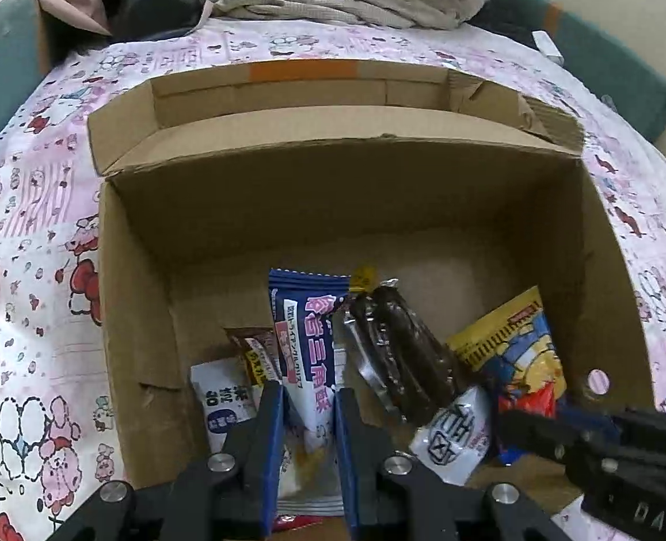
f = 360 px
Question: nearer the camera? the cardboard box at pixel column 340, row 209 or point column 62, row 94
Answer: Measured from the camera, the closer of the cardboard box at pixel column 340, row 209 and point column 62, row 94 is the cardboard box at pixel column 340, row 209.

Question: Between the cardboard box at pixel column 340, row 209 and point column 356, row 288, what's the distance (centimeters)?
Answer: A straight line from the cardboard box at pixel column 340, row 209 to point column 356, row 288 would be 5.2 cm long.

Question: Can you tell how far point column 356, row 288 is from the camera (centimeters)?
Answer: The distance between the lens and point column 356, row 288 is 22.0 cm.

Question: does point column 33, row 220 sit closer to the lens than point column 536, row 430 does
Answer: No.

Question: Estimate the true distance between point column 33, row 220 and point column 62, row 94. Measure in centimeters.
Answer: A string stretched from point column 33, row 220 to point column 62, row 94 would measure 29.6 cm.

Question: Based on this photo, what's the distance between point column 113, row 377 and point column 536, row 430 (centimeters)?
Answer: The straight-line distance between point column 113, row 377 and point column 536, row 430 is 16.7 cm.

Question: Tell me if point column 531, row 352 is beyond 10 cm from the camera.
Answer: Yes.

Question: Determine whether point column 113, row 377 is positioned at a distance of less than 20 cm from the camera.
Answer: Yes.

